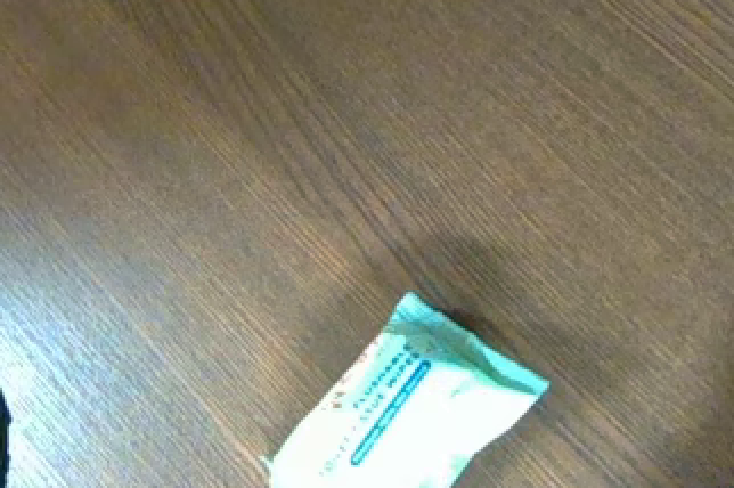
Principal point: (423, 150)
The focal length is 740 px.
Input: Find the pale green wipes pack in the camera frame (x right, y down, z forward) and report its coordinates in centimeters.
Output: (0.4, 9.5, 28.7)
